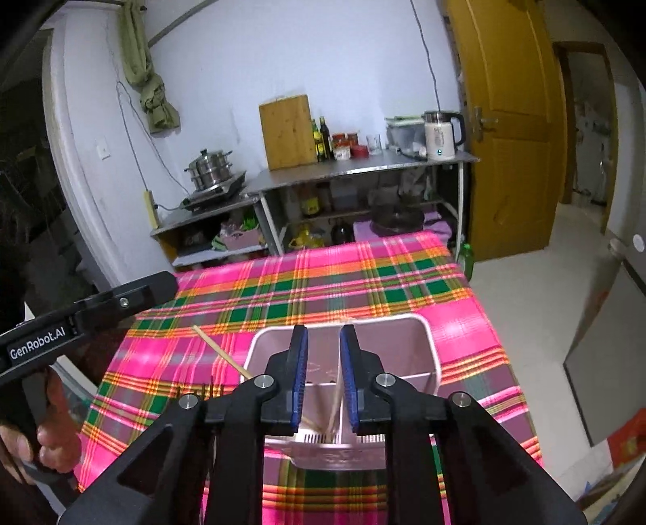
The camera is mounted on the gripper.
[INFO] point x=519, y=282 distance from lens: 1.20 m
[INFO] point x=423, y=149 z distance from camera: 1.09 m
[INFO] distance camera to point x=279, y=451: 0.24 m
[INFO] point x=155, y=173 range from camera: 1.25 m
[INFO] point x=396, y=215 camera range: 1.31 m
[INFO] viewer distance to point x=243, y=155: 1.46 m
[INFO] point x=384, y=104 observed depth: 1.23 m
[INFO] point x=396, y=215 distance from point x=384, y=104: 0.71 m
